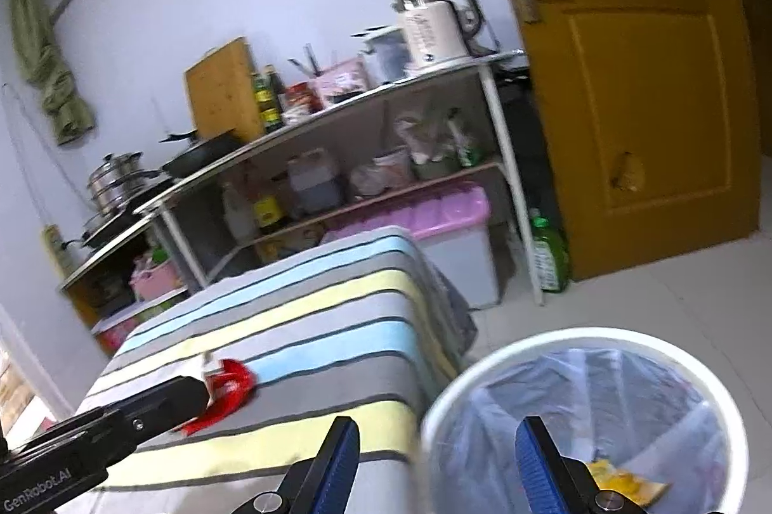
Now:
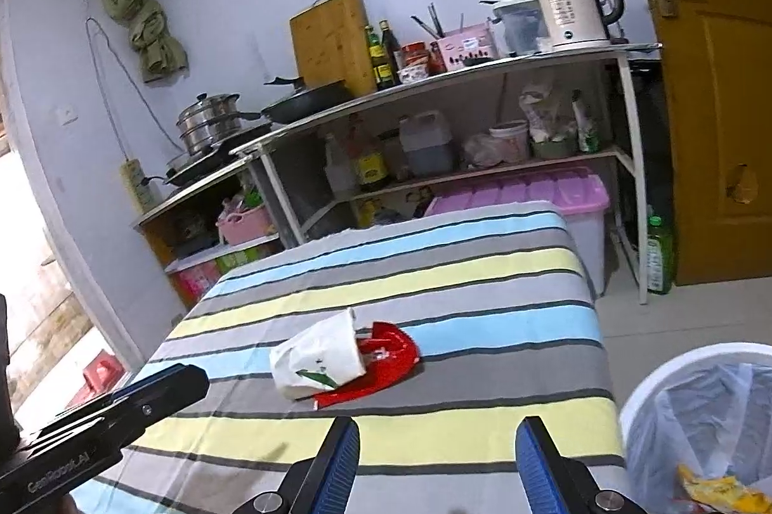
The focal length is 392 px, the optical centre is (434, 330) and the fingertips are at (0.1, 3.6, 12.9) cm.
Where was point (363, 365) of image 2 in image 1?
[214, 397]
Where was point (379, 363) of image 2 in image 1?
[226, 394]
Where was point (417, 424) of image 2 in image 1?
[248, 440]
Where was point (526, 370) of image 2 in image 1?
[332, 385]
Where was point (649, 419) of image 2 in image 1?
[469, 416]
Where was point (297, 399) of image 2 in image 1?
[174, 430]
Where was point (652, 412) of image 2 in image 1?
[470, 409]
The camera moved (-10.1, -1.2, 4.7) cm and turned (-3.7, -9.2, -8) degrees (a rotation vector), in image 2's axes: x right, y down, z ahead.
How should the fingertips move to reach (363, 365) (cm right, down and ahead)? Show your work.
In image 1: (214, 397)
Lens distortion: too large to triangulate
Estimated depth ≈ 28.9 cm
Right of the camera = (x - centre x) × depth / focal length = (363 - 434) × 28.9 / 392 = -5.2 cm
Down from the camera = (y - centre y) × depth / focal length = (365 - 330) × 28.9 / 392 = 2.6 cm
From the fingertips = (right, down, depth) - fingertips = (-5.2, 2.6, 28.9) - (0.1, 3.6, 12.9) = (-5.3, -1.0, 16.0) cm
Would the fingertips close on that exact spot? no
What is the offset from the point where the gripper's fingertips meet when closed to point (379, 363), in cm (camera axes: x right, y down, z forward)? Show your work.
In image 1: (226, 394)
Lens distortion: too large to triangulate
Estimated depth ≈ 31.6 cm
Right of the camera = (x - centre x) × depth / focal length = (379 - 434) × 31.6 / 392 = -4.4 cm
Down from the camera = (y - centre y) × depth / focal length = (363 - 330) × 31.6 / 392 = 2.7 cm
From the fingertips = (right, down, depth) - fingertips = (-4.4, 2.7, 31.6) - (0.1, 3.6, 12.9) = (-4.5, -0.9, 18.7) cm
Would the fingertips close on that exact spot? no
